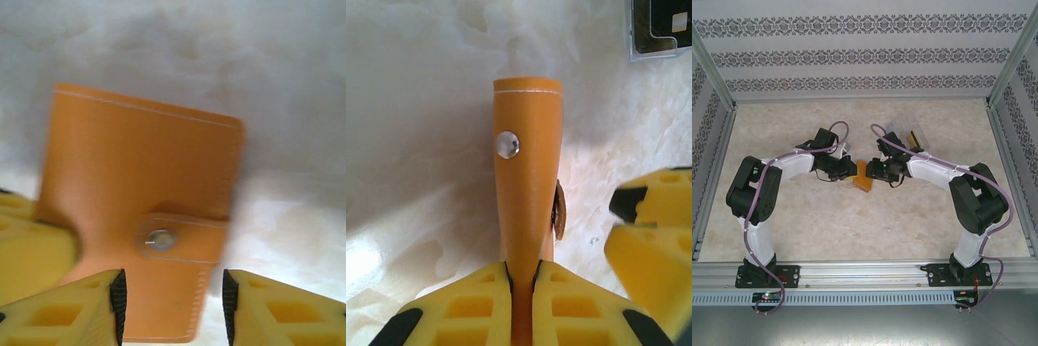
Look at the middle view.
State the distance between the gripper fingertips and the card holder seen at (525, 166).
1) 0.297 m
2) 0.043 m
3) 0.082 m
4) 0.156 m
2) 0.043 m
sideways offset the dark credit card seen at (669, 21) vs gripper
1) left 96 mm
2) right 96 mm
2) right 96 mm
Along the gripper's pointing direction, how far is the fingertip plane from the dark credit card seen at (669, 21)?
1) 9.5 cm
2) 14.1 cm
2) 14.1 cm
